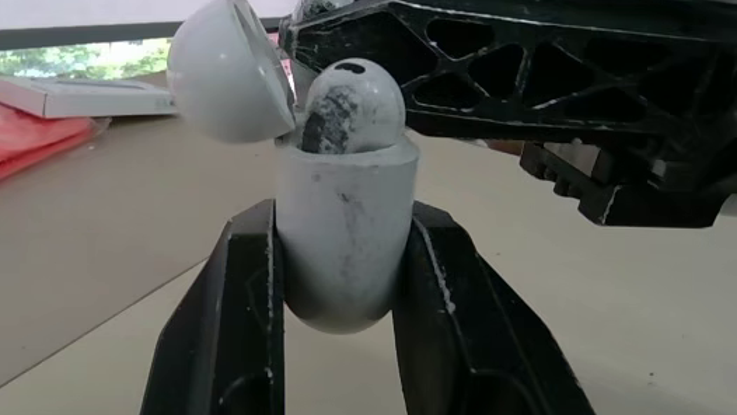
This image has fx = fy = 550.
Question: Give your best guess for how wide the seated earbud at column 353, row 105 is.
Answer: roughly 0.5 inches

Question: how far away is the earbud case at column 345, row 247 from the seated earbud at column 353, row 105
Answer: roughly 0.7 inches

Question: Along the viewing direction, how far away is the earbud case at column 345, row 247?
Answer: roughly 2.9 inches

